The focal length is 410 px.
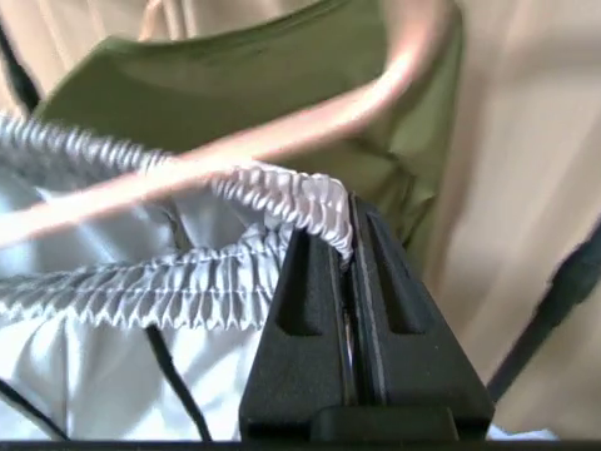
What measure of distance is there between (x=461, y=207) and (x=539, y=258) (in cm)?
15.1

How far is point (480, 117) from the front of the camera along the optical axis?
0.488m

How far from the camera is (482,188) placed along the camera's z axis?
22.17 inches

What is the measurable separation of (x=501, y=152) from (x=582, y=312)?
357 millimetres

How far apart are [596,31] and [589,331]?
528 mm

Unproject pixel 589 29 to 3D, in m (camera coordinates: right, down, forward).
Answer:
(0.278, -0.189, 0.384)

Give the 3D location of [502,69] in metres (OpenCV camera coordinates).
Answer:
(0.220, -0.170, 0.438)

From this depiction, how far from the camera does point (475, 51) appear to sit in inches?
17.15

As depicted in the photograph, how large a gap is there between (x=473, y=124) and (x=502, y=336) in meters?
0.489

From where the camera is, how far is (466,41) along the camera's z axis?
0.431 m

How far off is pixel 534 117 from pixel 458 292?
37.9 cm

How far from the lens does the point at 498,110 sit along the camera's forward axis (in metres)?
0.474

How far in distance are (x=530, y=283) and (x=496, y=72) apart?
38.2 centimetres

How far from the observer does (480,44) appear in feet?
1.402

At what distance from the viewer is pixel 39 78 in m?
0.795

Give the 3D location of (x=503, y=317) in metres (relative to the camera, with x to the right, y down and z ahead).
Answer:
(0.378, 0.171, 0.751)

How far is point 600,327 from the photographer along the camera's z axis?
26.54 inches

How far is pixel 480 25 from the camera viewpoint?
16.31 inches
